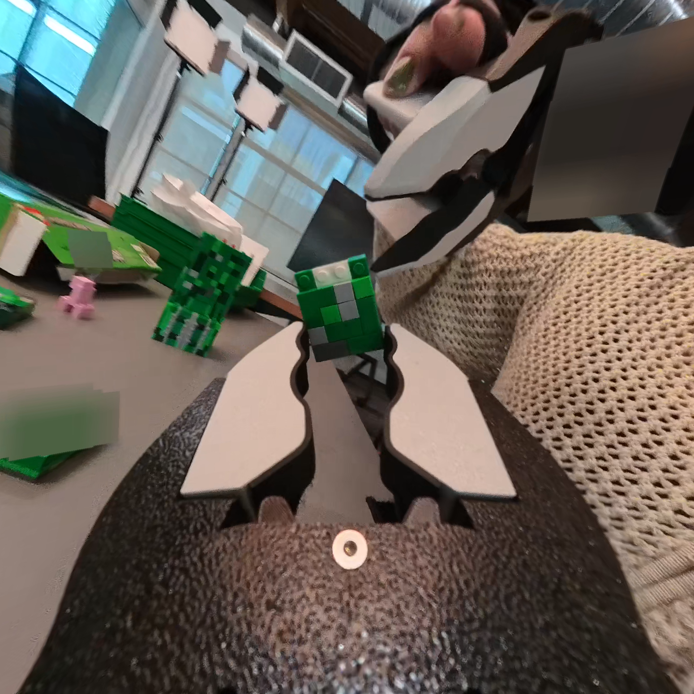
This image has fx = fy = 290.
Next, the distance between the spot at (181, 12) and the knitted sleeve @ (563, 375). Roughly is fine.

Straight line: 233 cm.

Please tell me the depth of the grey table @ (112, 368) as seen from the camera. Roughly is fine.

About 26 cm from the camera.

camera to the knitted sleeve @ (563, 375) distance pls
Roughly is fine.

It's roughly 24 cm from the lens.

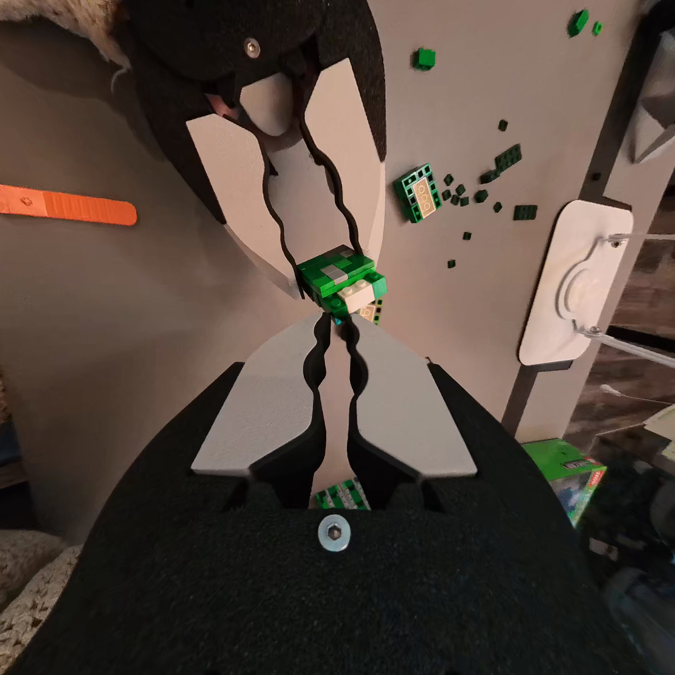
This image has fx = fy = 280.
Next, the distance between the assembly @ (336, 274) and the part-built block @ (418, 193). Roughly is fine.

Straight line: 17 cm.

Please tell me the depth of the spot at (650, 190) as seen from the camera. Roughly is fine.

About 41 cm from the camera.

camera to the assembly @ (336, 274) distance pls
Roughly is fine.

It's roughly 14 cm from the lens.

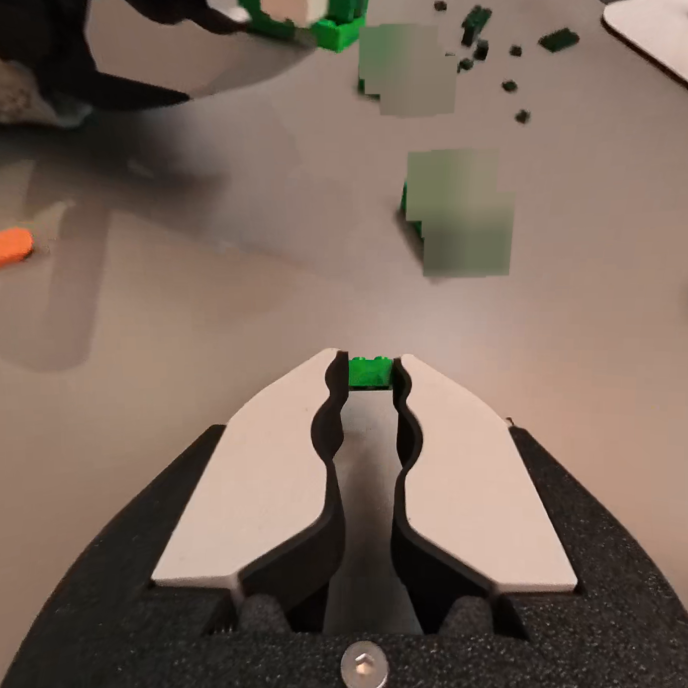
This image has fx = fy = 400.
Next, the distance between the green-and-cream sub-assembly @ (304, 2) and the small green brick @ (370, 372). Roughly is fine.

Straight line: 12 cm.

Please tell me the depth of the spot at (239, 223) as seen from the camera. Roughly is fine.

About 22 cm from the camera.

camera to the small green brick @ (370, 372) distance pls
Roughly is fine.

It's roughly 14 cm from the lens.

